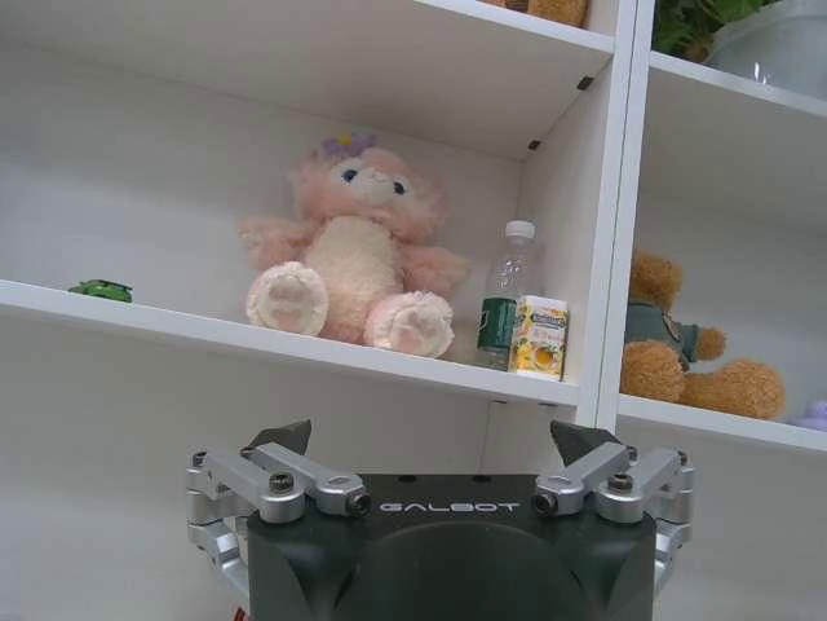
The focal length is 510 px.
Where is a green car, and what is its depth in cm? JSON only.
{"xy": [96, 285], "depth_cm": 45.1}
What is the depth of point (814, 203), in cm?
69.8
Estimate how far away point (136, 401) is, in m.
0.601
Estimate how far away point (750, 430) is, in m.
0.461
